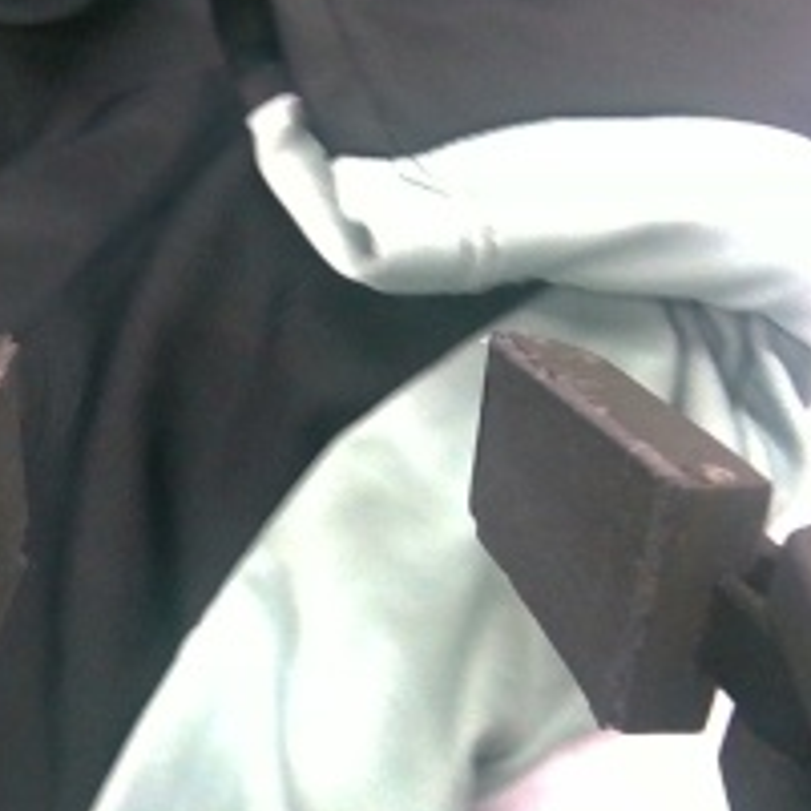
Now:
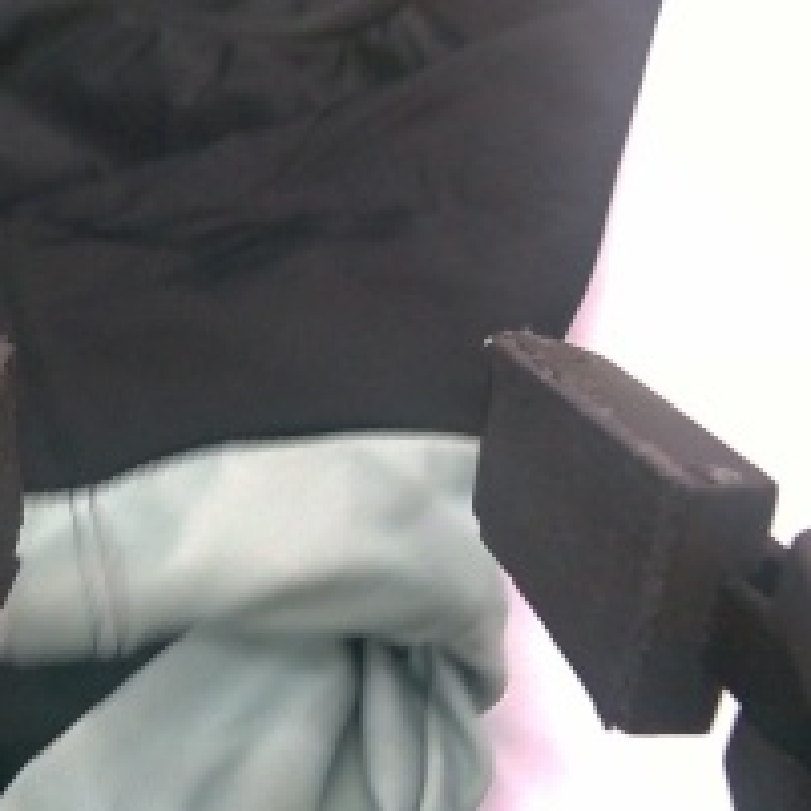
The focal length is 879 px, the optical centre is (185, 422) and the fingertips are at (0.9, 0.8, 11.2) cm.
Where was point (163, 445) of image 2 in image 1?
[491, 118]
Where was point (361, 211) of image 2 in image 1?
out of view
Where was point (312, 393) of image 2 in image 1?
[638, 84]
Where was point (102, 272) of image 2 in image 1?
out of view
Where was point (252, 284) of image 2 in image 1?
out of view
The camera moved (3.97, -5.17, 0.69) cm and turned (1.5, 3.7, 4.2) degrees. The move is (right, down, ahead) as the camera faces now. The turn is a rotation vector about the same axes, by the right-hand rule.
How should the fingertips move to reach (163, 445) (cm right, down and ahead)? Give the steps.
Same point in image 1: (491, 118)
Lens distortion: small
Corrected for the turn = (491, 118) rotated by (-1.5, -3.7, -4.2) degrees = (405, 130)
Shift in y = 130 - 445 = -315 px
Pixels from centre = 130 - 422 = -292 px
Depth = (focal length · move down - pixels from centre · move ahead) / shift = (879 · (-5.17) - (-292) · 0.69) / (-315) = (-4544.43 - (-201.48)) / (-315) = -4342.95 / (-315) = 13.8 cm
Right of the camera = (x - centre x) · depth / focal length = (163 - 185) · 13.8 / 879 = -0.3 cm
Down from the camera = (y - centre y) · depth / focal length = (445 - 422) · 13.8 / 879 = 0.4 cm
Offset = (right, down, depth) - fingertips = (-0.3, 0.4, 13.8) - (0.9, 0.8, 11.2) = (-1.2, -0.4, 2.6) cm
Between the fingers? no
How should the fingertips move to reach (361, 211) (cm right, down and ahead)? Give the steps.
Same point in image 1: out of view, so can't triangulate
Depth ≈ 17.2 cm
Right of the camera = (x - centre x) · depth / focal length = (361 - 185) · 17.2 / 879 = 3.4 cm
Down from the camera = (y - centre y) · depth / focal length = (211 - 422) · 17.2 / 879 = -4.1 cm
Offset = (right, down, depth) - fingertips = (3.4, -4.1, 17.2) - (0.9, 0.8, 11.2) = (2.5, -4.9, 6.0) cm
Between the fingers? no
